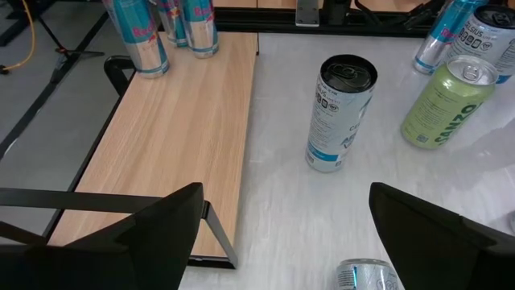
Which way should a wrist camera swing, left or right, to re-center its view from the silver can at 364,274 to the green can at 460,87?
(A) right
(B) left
A
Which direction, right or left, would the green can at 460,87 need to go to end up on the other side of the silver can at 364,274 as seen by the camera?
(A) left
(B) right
A
